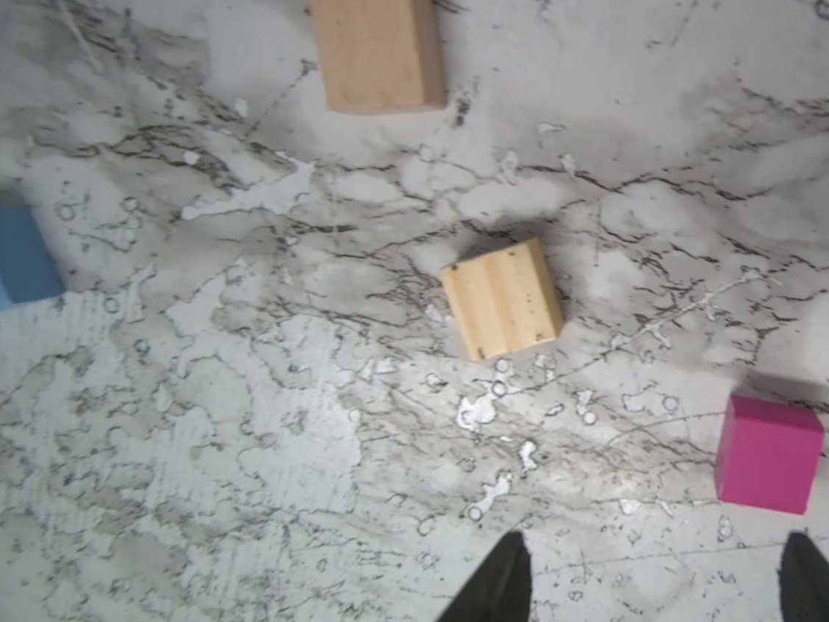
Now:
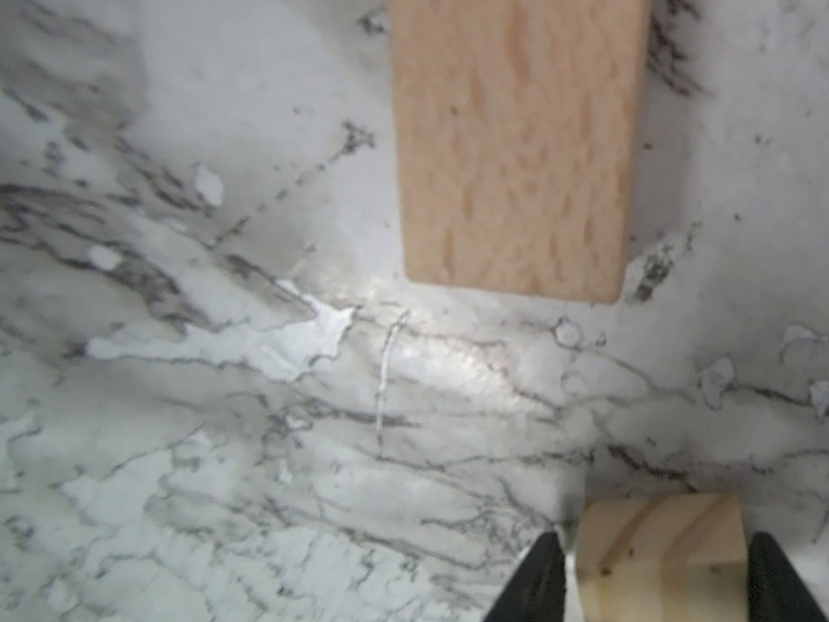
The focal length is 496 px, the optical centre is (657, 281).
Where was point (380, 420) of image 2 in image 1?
[335, 229]
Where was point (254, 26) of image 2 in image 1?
[258, 22]
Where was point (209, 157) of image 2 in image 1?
[240, 91]
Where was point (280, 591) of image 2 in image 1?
[290, 368]
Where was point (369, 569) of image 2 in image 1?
[340, 340]
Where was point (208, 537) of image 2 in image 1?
[247, 333]
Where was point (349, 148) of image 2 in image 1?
[304, 73]
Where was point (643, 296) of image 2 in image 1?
[459, 123]
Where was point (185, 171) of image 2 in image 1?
[229, 101]
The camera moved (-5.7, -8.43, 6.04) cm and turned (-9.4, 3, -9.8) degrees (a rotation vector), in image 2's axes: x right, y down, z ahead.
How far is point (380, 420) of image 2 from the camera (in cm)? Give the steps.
In image 1: (335, 229)
Lens distortion: small, but non-square pixels can throw off triangulation
Depth ≈ 9.1 cm
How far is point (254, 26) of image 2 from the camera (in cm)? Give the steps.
In image 1: (258, 22)
Lens distortion: small, but non-square pixels can throw off triangulation
Depth ≈ 6.9 cm
